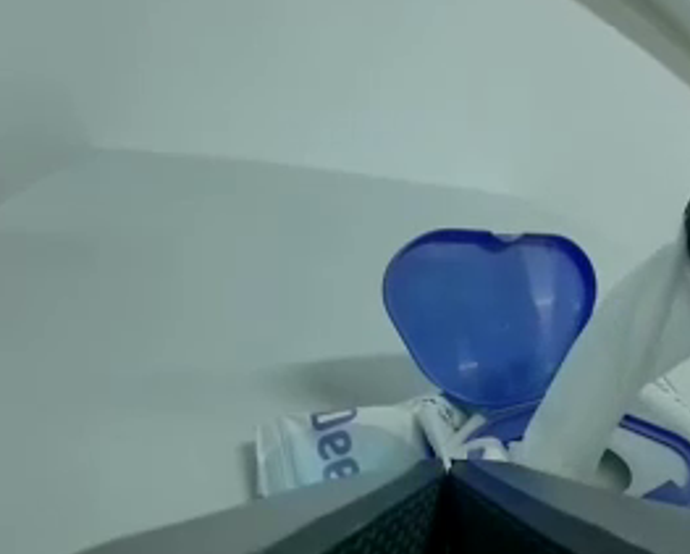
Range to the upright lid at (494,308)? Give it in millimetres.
About 147 mm.

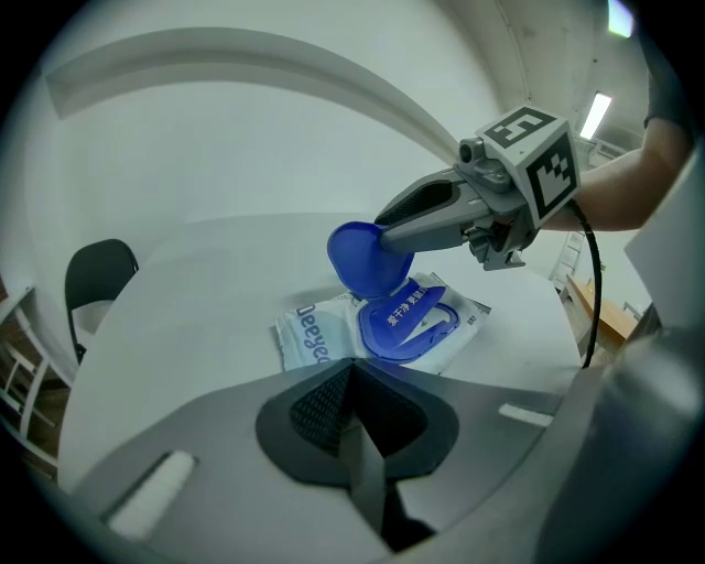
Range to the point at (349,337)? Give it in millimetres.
About 125 mm.

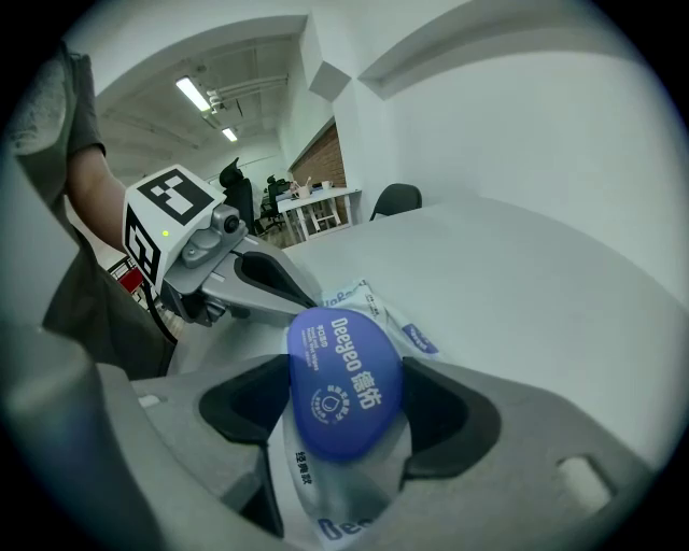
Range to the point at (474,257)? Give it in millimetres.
About 219 mm.

